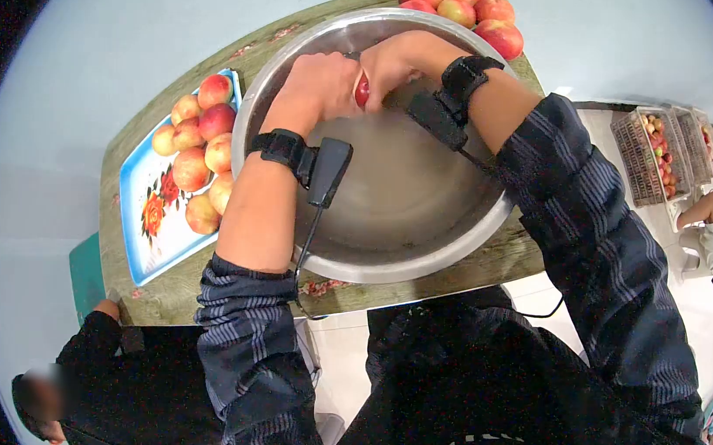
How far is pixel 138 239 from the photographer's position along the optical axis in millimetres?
488

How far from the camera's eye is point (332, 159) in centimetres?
26.2

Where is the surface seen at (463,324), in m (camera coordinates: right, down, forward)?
(0.175, 0.167, 0.392)

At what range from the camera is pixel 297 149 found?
252 mm

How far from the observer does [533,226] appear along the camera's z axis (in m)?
0.197

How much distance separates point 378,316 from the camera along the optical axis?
48.8cm

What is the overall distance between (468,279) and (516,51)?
0.357 m

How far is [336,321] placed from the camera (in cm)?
148.2

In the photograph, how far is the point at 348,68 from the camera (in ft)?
0.940

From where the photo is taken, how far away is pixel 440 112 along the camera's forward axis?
239 mm

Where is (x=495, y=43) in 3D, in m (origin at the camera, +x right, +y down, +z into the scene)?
(0.194, -0.269, 0.289)

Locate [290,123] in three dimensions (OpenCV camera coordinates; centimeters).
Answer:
(-6.8, -10.1, 25.4)

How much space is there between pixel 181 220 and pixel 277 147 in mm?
342

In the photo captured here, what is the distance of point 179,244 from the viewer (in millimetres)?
446
